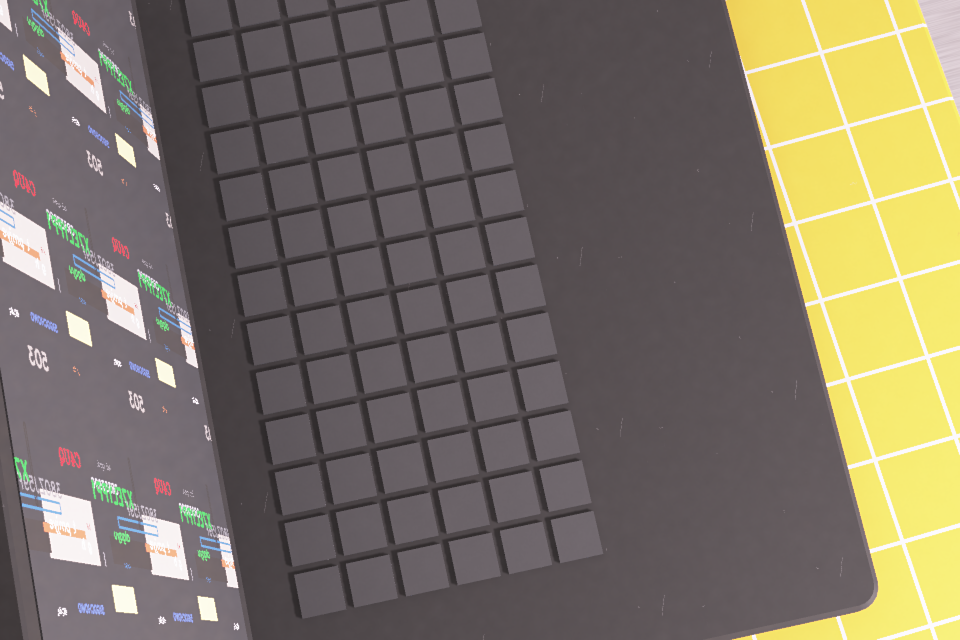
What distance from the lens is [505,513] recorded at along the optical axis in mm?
651

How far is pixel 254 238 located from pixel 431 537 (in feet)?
0.430

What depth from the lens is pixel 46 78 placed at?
0.559 m

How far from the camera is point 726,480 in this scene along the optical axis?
0.655 m

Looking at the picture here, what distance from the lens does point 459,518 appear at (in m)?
0.650

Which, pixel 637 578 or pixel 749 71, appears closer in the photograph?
pixel 637 578

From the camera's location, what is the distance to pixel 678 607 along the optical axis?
645mm

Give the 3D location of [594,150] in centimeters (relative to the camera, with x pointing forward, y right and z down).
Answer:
(68.3, 4.4, -6.5)

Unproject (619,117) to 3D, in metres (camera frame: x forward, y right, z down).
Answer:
(0.686, 0.054, -0.078)

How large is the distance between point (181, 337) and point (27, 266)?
0.474 feet

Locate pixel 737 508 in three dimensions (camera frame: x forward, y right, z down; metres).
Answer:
(0.653, 0.094, 0.069)

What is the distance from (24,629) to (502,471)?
9.78 inches

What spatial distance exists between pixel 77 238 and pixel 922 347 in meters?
0.321

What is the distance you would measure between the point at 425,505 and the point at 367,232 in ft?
0.347

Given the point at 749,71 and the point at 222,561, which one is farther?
the point at 749,71

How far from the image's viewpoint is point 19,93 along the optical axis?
52.9cm

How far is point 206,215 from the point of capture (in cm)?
67.6

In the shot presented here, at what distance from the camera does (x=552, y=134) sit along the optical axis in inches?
26.95

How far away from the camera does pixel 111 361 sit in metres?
0.555

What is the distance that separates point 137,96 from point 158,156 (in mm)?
24
